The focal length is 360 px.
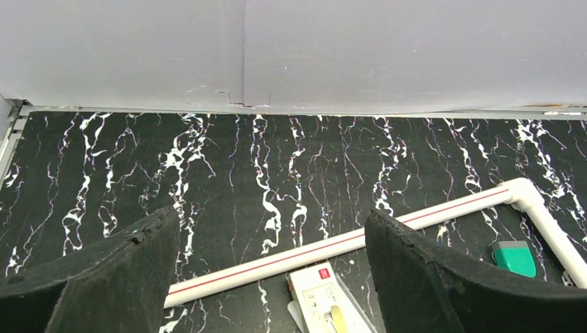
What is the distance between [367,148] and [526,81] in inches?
11.88

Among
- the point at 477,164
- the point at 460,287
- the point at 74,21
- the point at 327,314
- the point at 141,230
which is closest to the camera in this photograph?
the point at 460,287

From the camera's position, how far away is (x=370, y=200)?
0.55 m

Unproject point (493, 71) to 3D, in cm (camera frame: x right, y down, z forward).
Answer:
(32.5, -15.4, 59.6)

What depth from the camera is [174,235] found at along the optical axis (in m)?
0.14

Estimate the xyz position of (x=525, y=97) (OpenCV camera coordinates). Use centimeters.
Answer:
(41.7, -12.4, 66.0)

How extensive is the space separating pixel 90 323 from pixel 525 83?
0.73m

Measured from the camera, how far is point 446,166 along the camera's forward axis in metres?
0.59

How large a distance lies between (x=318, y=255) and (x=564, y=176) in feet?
1.48

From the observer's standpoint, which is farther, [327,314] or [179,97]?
[179,97]

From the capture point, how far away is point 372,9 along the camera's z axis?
18.62 inches

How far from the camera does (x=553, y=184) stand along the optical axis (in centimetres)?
59.6

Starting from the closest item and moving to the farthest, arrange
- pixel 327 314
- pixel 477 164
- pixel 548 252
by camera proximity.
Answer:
1. pixel 327 314
2. pixel 548 252
3. pixel 477 164

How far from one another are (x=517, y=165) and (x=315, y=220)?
36.2cm

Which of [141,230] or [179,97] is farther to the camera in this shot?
[179,97]

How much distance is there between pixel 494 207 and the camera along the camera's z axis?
0.56 metres

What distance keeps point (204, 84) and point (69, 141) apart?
0.749ft

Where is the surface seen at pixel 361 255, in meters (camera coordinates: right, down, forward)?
(0.094, 0.124, 0.499)

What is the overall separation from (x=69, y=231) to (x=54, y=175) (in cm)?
9.8

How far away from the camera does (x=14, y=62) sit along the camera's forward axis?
502 mm

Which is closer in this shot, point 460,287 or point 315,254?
point 460,287

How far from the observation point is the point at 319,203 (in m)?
0.53

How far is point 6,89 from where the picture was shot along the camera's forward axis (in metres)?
0.55
